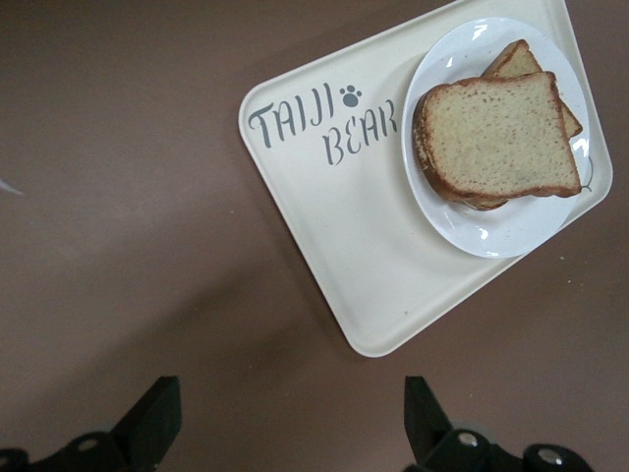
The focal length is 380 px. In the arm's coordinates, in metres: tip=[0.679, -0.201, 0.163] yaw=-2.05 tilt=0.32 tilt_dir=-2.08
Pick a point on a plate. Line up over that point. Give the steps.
Plate: at (507, 231)
Going straight down, the gripper lands at: (243, 296)
Gap right in the image: about 0.278 m
Gap up in the image: about 0.044 m
Image right, in the arm's axes = (cos(yaw), sin(yaw)) = (cos(-2.05), sin(-2.05)) = (-0.461, -0.887)
Image up, in the arm's axes = (-sin(yaw), cos(yaw)) = (0.887, -0.461)
Move = gap right * image right + gap up * image up = 0.278 * (-0.461, -0.887) + 0.044 * (0.887, -0.461) = (-0.089, -0.267) m
Target = tip + move = (0.679, -0.201) + (-0.089, -0.267) = (0.590, -0.468) m
Distance to move = sqrt((-0.089)^2 + (-0.267)^2) = 0.281 m
Lined up already (within 0.02 m)? 0.281 >= 0.02, so no
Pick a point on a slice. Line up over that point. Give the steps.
Slice: at (489, 138)
Going straight down, the gripper lands at: (243, 296)
Gap right in the image: about 0.205 m
Gap up in the image: about 0.130 m
Image right, in the arm's axes = (cos(yaw), sin(yaw)) = (cos(-2.05), sin(-2.05)) = (-0.461, -0.887)
Image up, in the arm's axes = (-sin(yaw), cos(yaw)) = (0.887, -0.461)
Move = gap right * image right + gap up * image up = 0.205 * (-0.461, -0.887) + 0.130 * (0.887, -0.461) = (0.021, -0.242) m
Target = tip + move = (0.679, -0.201) + (0.021, -0.242) = (0.700, -0.443) m
Distance to move = sqrt(0.021^2 + (-0.242)^2) = 0.243 m
Lined up already (within 0.02 m)? 0.243 >= 0.02, so no
